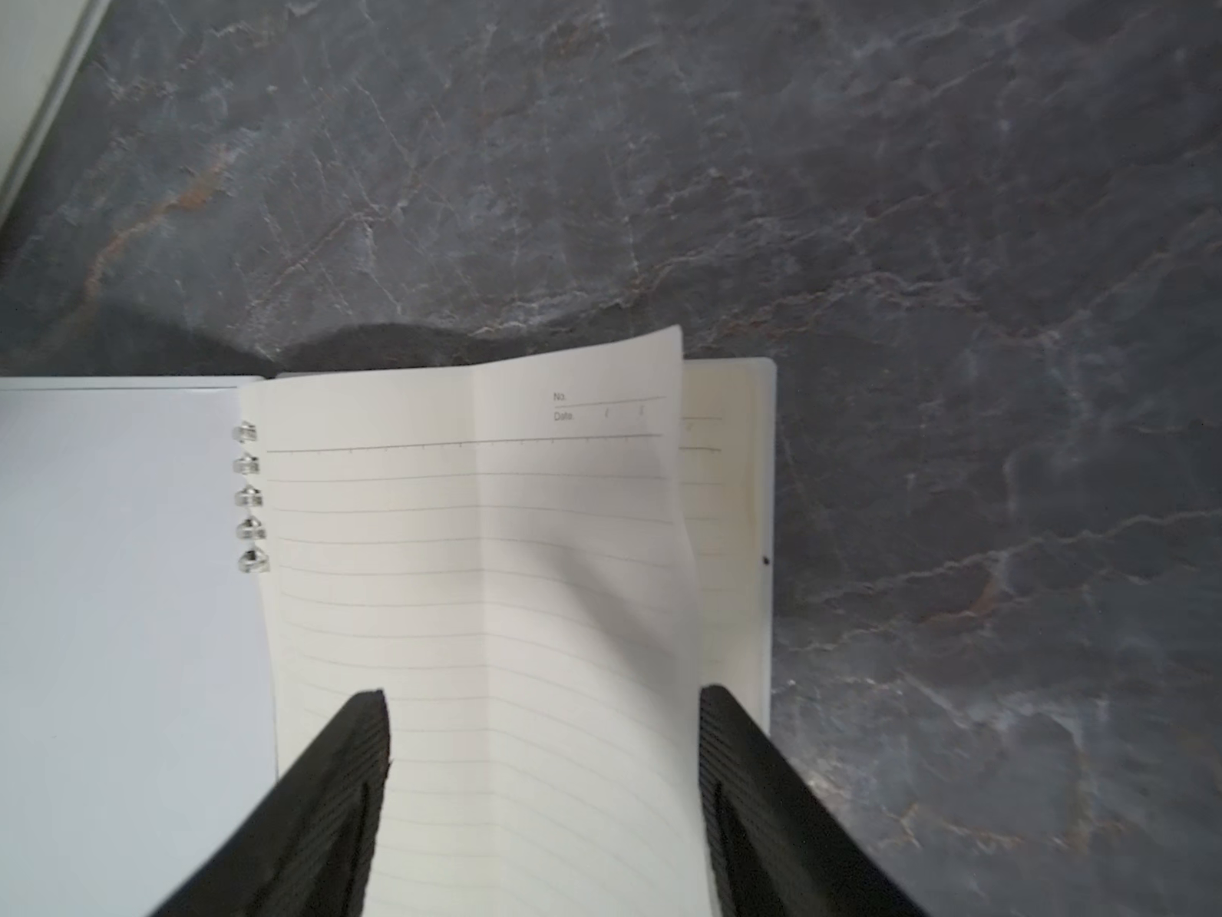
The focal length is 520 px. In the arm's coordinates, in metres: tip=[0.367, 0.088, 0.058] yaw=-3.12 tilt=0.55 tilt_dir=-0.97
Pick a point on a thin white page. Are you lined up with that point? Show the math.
Thin white page: pixel (480, 579)
Spot straight below the gripper: (593, 648)
Gap right in the picture ≈ -0.033 m
Gap up in the picture ≈ 0.014 m
Picture right, in the arm's axes = (cos(yaw), sin(yaw)) = (cos(-3.12), sin(-3.12)) = (-1.000, -0.022)
Picture up, in the arm's axes = (-sin(yaw), cos(yaw)) = (0.022, -1.000)
Move = gap right × picture right + gap up × picture up = -0.033 × (-1.000, -0.022) + 0.014 × (0.022, -1.000) = (0.033, -0.013) m
New position = tip + move = (0.367, 0.088) + (0.033, -0.013) = (0.400, 0.075) m
Length of the move = √(0.033² + (-0.013)²) = 0.035 m
Lined up (within 0.02 m)? 0.035 ≥ 0.02, so no
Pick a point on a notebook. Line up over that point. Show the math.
Notebook: pixel (506, 528)
Spot straight below the gripper: (593, 648)
Gap right in the picture ≈ -0.024 m
Gap up in the picture ≈ 0.029 m
Picture right, in the arm's axes = (cos(yaw), sin(yaw)) = (cos(-3.12), sin(-3.12)) = (-1.000, -0.022)
Picture up, in the arm's axes = (-sin(yaw), cos(yaw)) = (0.022, -1.000)
Move = gap right × picture right + gap up × picture up = -0.024 × (-1.000, -0.022) + 0.029 × (0.022, -1.000) = (0.025, -0.028) m
New position = tip + move = (0.367, 0.088) + (0.025, -0.028) = (0.392, 0.060) m
Length of the move = √(0.025² + (-0.028)²) = 0.038 m
Lined up before the move (within 0.02 m)? 0.038 ≥ 0.02, so no
